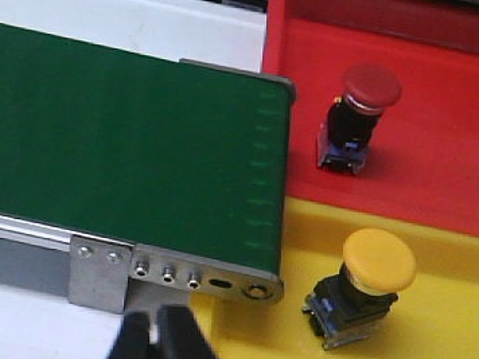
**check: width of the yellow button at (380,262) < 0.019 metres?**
no

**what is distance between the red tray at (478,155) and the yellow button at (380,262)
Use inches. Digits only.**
8.6

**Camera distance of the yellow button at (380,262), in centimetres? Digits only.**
34.0

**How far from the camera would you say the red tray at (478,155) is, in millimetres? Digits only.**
505

